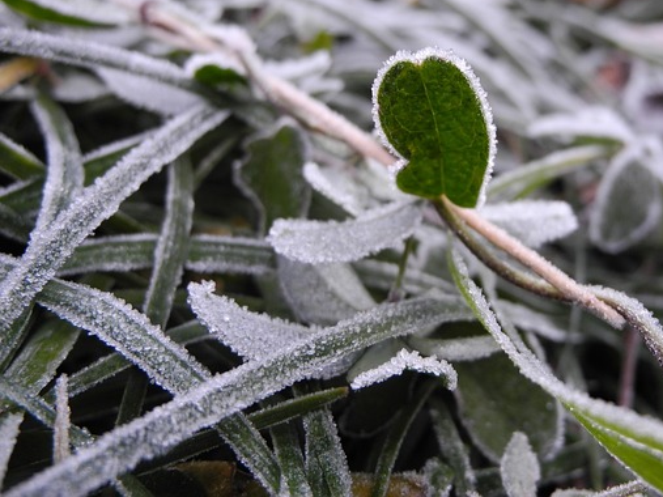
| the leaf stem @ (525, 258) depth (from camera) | 0.117 metres |
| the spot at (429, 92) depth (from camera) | 0.106 metres |
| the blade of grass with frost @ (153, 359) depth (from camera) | 0.106 metres |
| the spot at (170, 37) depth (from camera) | 0.145 metres |
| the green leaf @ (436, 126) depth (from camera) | 0.109 metres |
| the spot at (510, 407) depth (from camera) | 0.121 metres |
